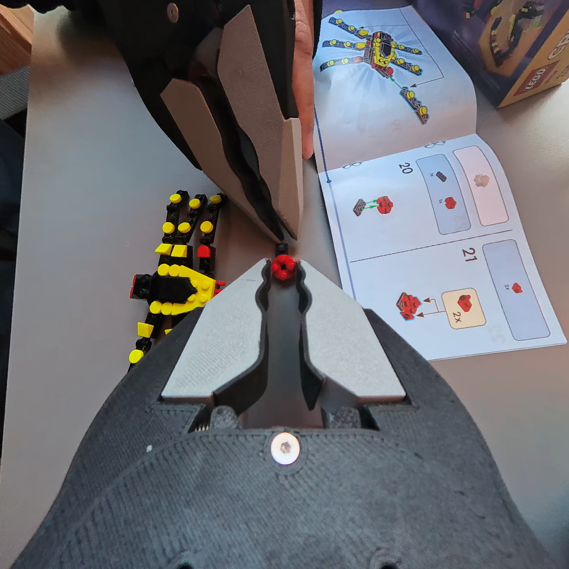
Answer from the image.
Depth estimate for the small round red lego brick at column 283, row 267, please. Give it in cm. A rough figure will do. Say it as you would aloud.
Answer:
Fifteen centimetres.
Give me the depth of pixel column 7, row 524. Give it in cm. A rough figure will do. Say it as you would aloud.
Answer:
Fifteen centimetres.
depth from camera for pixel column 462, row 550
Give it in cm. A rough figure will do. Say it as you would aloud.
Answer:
Four centimetres.
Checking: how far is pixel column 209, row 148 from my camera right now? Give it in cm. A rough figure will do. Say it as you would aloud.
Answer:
Thirteen centimetres.
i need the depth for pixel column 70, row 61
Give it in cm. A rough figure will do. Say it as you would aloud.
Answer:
Twenty-six centimetres.
